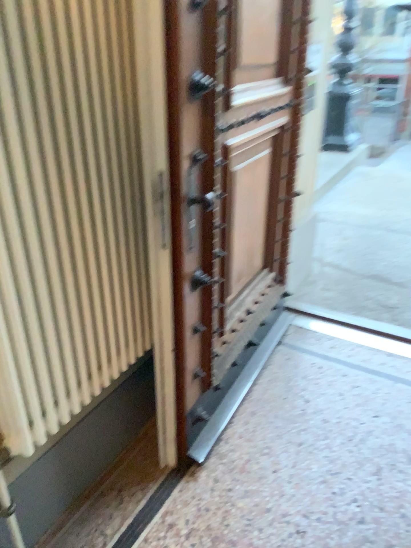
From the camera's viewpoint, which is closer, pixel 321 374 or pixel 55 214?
pixel 55 214

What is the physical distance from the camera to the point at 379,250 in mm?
3734

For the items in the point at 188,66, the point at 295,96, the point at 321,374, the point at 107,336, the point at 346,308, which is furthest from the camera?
the point at 346,308

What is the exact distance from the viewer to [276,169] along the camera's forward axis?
2.37m

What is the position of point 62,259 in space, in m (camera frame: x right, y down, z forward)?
(-0.38, -0.02, 1.20)

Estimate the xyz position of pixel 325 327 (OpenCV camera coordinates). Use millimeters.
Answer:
(709, 349, 2668)

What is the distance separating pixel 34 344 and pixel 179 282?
470mm

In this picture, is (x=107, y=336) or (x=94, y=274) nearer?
(x=94, y=274)

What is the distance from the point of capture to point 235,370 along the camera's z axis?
212cm

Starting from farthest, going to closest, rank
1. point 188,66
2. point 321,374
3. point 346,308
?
point 346,308, point 321,374, point 188,66

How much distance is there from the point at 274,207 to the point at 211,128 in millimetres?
1201

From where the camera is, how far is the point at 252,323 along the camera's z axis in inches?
91.0

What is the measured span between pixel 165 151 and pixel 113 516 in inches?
48.2

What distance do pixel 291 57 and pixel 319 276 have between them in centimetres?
156

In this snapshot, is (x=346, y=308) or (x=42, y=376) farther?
(x=346, y=308)

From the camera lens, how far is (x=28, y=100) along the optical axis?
1015 mm

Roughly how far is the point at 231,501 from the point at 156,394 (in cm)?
47

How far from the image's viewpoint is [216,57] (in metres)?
1.20

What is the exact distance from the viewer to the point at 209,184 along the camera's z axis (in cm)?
146

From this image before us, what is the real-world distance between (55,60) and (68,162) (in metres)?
0.24

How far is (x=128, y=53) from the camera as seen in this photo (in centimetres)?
111

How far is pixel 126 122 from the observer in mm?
1185

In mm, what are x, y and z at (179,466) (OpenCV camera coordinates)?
(-95, 760, 1740)
